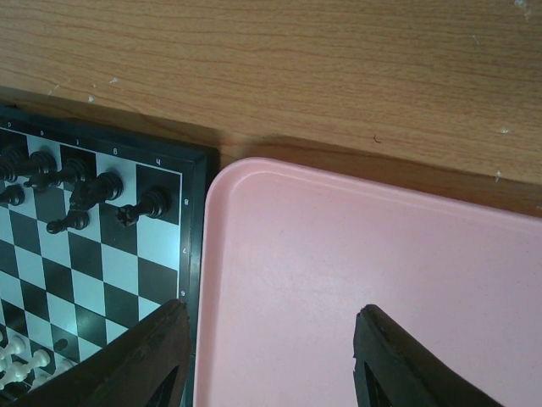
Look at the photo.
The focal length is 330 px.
* **lateral correction for the board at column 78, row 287:** left
* **the pink tray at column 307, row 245 left/right from fingers (mm):** right 18
* **fingertips → the black pawn at column 78, row 220 (mm):** 181
* **TCP to the board along tool axis (mm):** 124
* **fingertip advance needed to reach the pink tray (mm):** 86
